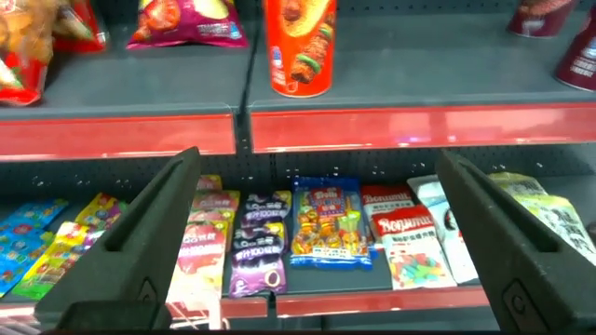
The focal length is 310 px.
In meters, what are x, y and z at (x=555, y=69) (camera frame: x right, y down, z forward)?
(0.293, -0.120, 0.352)

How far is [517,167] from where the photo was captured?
0.804 m

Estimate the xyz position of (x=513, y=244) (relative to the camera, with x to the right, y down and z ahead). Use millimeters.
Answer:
(58, 20, 84)

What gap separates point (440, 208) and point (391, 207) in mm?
102

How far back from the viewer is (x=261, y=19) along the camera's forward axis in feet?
1.651

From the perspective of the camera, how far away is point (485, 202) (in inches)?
3.87

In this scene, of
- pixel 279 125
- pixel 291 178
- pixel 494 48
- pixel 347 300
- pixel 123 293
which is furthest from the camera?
pixel 291 178

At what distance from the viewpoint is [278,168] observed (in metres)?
0.751

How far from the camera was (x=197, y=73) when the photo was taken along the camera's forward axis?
1.187 feet

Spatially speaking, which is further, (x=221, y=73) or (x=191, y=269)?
(x=191, y=269)

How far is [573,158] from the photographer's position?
80.0cm

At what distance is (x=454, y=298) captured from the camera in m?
0.600

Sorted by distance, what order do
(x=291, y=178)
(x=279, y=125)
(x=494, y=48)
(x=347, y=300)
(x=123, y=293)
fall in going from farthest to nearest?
(x=291, y=178)
(x=347, y=300)
(x=494, y=48)
(x=279, y=125)
(x=123, y=293)

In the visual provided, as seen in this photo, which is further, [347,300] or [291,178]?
[291,178]

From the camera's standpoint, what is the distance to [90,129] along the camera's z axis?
300 mm

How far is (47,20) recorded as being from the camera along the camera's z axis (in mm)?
367

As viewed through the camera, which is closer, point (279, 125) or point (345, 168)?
point (279, 125)

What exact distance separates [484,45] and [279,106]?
319mm

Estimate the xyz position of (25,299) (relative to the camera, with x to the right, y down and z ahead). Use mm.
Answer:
(-560, 256, 609)

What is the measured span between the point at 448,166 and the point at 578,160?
954 mm

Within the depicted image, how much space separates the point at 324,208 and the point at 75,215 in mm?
609

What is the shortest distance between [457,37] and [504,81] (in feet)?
0.471

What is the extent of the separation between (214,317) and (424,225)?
0.464 meters
